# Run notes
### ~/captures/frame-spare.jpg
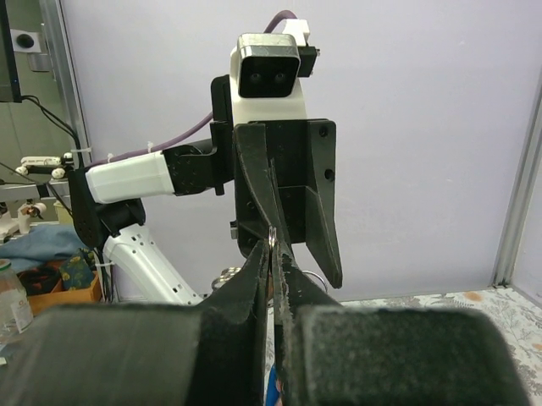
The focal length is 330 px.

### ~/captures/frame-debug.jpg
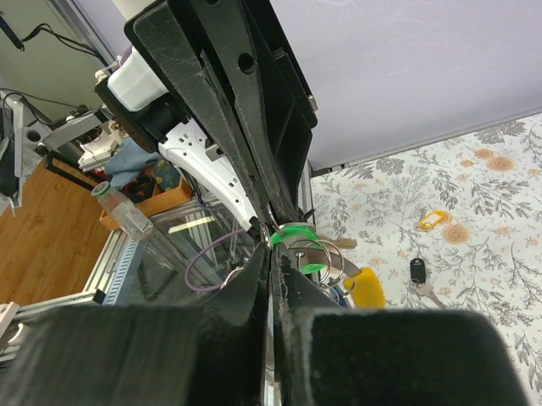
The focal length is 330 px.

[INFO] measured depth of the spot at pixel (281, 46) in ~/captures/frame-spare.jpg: 0.225 metres
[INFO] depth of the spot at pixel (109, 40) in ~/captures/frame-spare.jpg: 0.626 metres
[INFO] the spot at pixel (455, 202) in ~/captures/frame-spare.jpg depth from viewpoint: 0.823 metres
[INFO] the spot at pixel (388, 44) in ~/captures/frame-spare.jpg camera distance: 0.686 metres
